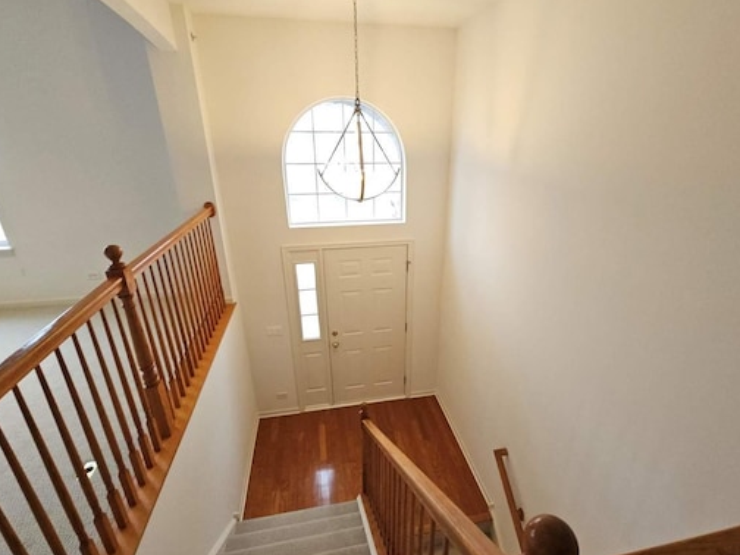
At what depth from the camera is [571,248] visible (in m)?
2.11

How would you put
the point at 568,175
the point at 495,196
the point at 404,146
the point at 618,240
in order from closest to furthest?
the point at 618,240 → the point at 568,175 → the point at 495,196 → the point at 404,146

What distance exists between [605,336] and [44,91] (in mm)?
4705

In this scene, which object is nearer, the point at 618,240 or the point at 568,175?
the point at 618,240

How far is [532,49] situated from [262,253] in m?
2.89

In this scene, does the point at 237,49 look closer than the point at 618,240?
No

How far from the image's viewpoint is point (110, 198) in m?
3.87

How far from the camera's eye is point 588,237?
197cm

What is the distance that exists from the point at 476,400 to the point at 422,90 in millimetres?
2988

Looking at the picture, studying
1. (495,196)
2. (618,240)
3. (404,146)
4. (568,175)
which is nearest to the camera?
(618,240)

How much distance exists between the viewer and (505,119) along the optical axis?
281 cm

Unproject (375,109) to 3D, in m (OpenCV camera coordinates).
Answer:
(0.06, -1.59, 3.75)

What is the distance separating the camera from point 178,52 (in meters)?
3.11

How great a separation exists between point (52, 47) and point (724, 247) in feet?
15.7

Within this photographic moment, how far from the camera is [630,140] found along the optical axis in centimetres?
166

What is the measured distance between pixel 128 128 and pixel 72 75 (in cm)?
55

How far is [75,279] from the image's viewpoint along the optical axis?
4.07 meters

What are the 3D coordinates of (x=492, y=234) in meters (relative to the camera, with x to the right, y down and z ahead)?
(1.01, -0.35, 3.13)

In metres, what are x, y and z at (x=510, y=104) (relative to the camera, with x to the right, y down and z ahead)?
(1.00, -1.21, 2.73)

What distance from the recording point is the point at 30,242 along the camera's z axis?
3929 millimetres

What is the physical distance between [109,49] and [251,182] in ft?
5.05

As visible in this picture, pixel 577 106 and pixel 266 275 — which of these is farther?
pixel 266 275

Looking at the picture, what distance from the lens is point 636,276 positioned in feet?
5.43
